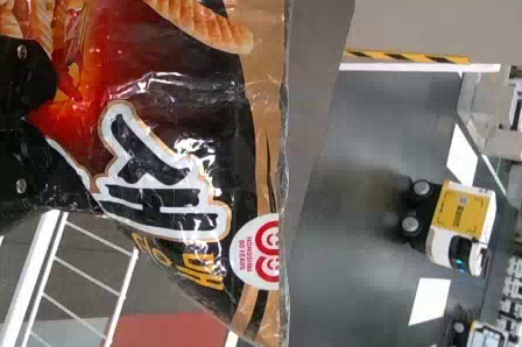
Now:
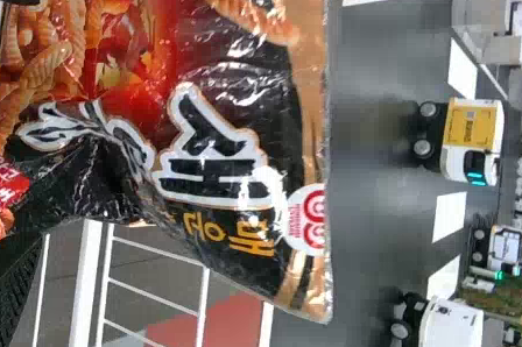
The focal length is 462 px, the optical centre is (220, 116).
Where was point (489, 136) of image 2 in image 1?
[479, 225]
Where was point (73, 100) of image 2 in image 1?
moved
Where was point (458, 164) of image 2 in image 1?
[443, 248]
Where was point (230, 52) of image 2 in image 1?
moved
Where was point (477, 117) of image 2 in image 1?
[469, 203]
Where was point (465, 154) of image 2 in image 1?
[452, 238]
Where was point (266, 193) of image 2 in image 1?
moved
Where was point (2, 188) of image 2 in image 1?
moved
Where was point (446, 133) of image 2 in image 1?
[436, 214]
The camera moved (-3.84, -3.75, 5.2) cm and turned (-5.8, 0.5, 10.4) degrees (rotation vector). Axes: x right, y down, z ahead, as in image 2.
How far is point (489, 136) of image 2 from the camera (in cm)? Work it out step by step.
In image 1: (479, 225)
Lens distortion: small
Without the rotation = (479, 225) rotated by (5.8, -0.5, -10.4) degrees = (481, 130)
Shift in x = 481 - 489 = -8 px, too small to triangulate
Depth by eye ≈ 378.0 cm
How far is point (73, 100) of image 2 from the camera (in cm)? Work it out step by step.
In image 1: it moved, so can't triangulate
Depth by eye ≈ 20.2 cm
